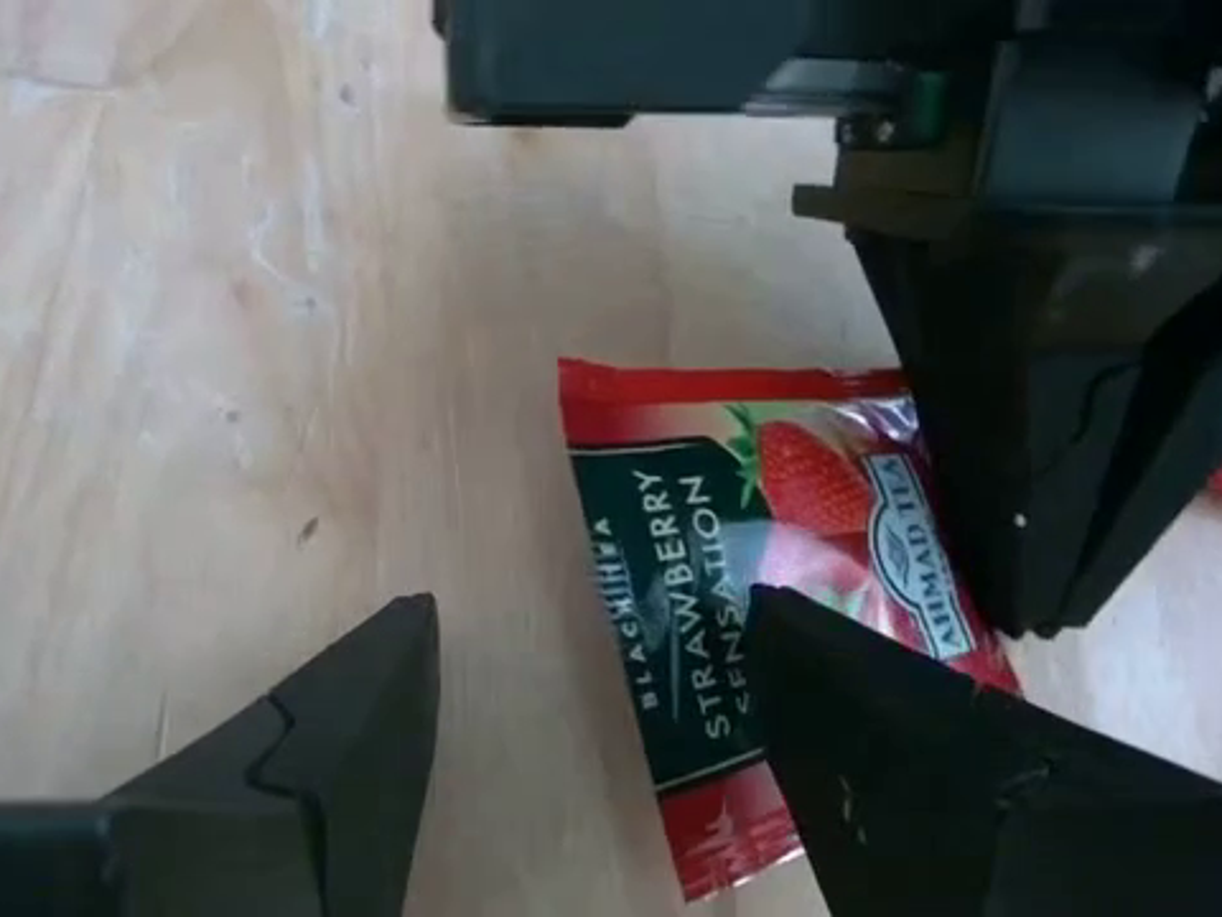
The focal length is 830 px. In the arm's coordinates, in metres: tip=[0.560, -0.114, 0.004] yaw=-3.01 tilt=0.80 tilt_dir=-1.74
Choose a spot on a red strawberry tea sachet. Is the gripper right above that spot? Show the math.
Red strawberry tea sachet: pixel (709, 587)
Spot straight below the gripper: (584, 611)
Error right in the picture ≈ 0.014 m
Error up in the picture ≈ 0.002 m
Picture right, in the arm's axes = (cos(yaw), sin(yaw)) = (cos(-3.01), sin(-3.01)) = (-0.991, -0.131)
Picture up, in the arm's axes = (-sin(yaw), cos(yaw)) = (0.131, -0.991)
Move = error right × picture right + error up × picture up = 0.014 × (-0.991, -0.131) + 0.002 × (0.131, -0.991) = (-0.014, -0.004) m
New position = tip + move = (0.560, -0.114) + (-0.014, -0.004) = (0.546, -0.118) m
Length of the move = √((-0.014)² + (-0.004)²) = 0.015 m
Lined up (within 0.02 m)? 0.015 < 0.02, so yes
